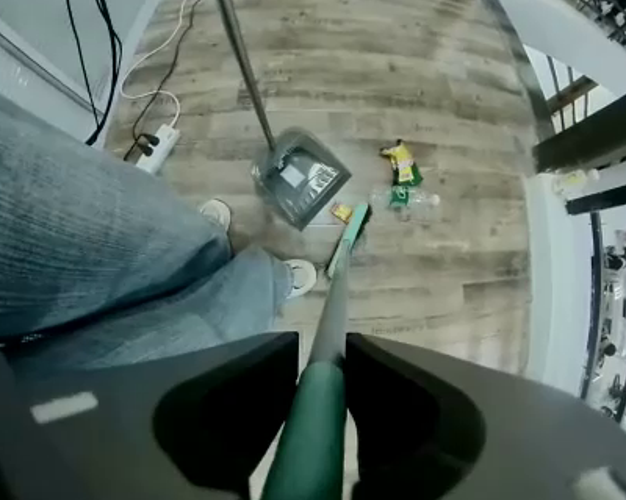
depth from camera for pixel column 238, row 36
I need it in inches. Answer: The depth is 9.6 in.
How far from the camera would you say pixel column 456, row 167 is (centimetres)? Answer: The depth is 74.7 cm.
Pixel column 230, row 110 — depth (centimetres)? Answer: The depth is 75.1 cm.
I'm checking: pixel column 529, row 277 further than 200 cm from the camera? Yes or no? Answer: No.
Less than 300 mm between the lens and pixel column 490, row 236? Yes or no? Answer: No.
